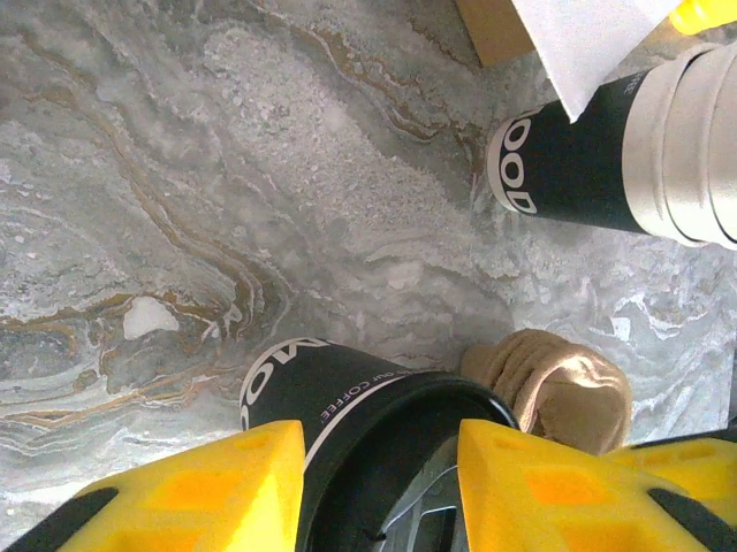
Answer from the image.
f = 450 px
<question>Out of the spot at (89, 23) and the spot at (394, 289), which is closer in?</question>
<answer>spot at (89, 23)</answer>
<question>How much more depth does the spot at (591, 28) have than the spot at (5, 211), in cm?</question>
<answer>4.0</answer>
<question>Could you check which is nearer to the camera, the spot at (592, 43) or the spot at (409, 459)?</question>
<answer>spot at (409, 459)</answer>
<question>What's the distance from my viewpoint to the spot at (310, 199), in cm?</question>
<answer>22.3</answer>
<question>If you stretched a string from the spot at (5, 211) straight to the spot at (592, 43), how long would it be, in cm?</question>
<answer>25.1</answer>
